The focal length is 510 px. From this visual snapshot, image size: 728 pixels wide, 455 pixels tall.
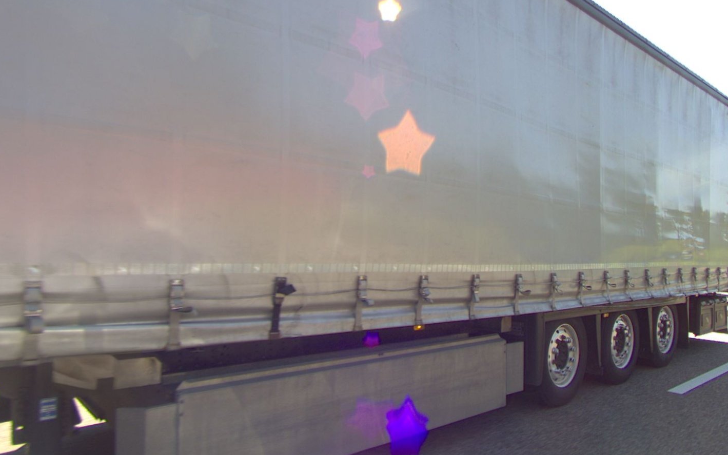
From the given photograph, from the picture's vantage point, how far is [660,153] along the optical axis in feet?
20.3

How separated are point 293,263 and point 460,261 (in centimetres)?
133

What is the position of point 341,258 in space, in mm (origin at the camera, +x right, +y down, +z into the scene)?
(-129, 168, 2871)

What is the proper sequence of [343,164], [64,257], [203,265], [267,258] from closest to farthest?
[64,257] < [203,265] < [267,258] < [343,164]

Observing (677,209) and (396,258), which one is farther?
(677,209)

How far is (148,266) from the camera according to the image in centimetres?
220

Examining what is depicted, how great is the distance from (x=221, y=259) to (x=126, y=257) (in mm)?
428

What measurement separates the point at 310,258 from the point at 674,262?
5.86m

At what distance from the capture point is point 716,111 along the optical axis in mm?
7526

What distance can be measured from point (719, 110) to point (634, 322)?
383 centimetres

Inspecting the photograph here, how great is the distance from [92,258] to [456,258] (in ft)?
7.32

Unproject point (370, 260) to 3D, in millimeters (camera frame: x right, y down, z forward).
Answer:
(35, 187, 3010)

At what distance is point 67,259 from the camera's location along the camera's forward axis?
201 cm

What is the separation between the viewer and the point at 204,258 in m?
2.39

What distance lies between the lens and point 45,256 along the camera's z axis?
2000 mm

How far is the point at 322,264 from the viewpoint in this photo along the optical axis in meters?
2.80

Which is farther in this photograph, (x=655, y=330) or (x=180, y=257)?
(x=655, y=330)

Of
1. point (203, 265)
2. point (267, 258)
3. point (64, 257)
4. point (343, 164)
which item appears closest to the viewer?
point (64, 257)

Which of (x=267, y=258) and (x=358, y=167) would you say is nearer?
(x=267, y=258)

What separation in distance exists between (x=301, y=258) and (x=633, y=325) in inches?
191

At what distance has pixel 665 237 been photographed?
20.4 feet

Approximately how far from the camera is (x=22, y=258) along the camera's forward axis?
195 centimetres

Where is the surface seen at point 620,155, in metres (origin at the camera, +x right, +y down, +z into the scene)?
(2.75, -0.74, 5.48)
